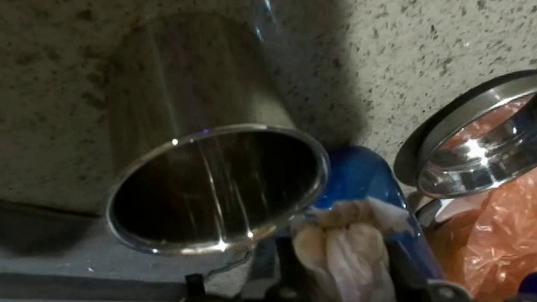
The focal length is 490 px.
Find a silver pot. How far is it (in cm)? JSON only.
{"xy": [219, 166], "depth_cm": 29.1}
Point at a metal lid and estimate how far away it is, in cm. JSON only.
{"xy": [516, 118], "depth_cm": 36.8}
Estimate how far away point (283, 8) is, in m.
0.238
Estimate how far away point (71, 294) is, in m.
0.373
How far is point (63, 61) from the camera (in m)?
0.232
